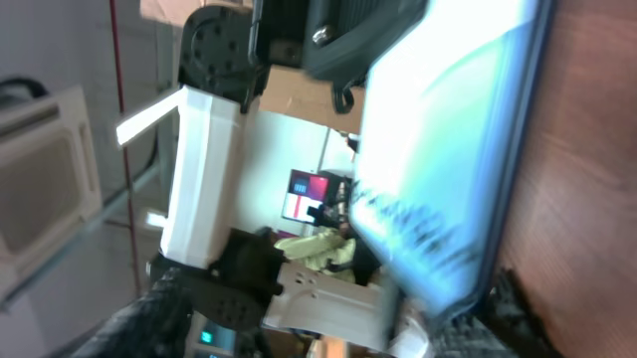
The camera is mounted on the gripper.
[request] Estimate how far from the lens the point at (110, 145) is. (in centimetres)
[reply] 383.3
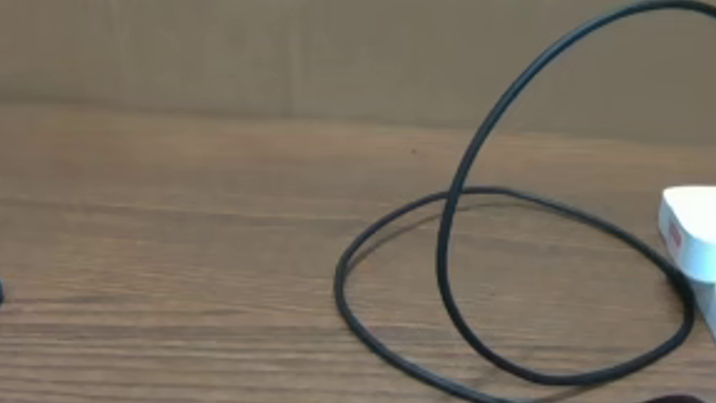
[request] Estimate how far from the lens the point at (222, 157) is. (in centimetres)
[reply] 58.2
